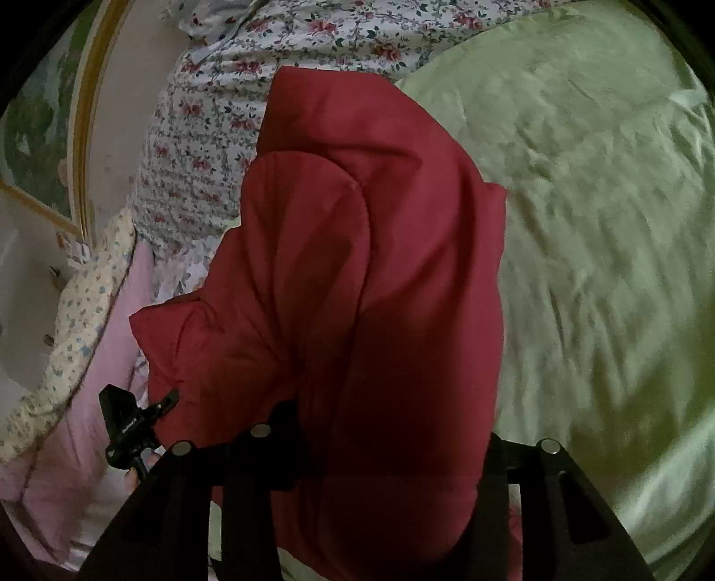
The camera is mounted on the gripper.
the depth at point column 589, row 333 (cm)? It's about 10.7 centimetres away.
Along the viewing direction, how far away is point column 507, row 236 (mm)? It's roughly 167 millimetres from the lens.
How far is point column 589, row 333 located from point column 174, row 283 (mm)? I'd say 866 millimetres.
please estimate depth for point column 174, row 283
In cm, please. 65.9 centimetres or so.
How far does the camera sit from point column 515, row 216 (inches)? The camera is 6.6 inches from point column 515, row 216.
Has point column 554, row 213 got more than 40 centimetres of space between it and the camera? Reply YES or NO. NO.
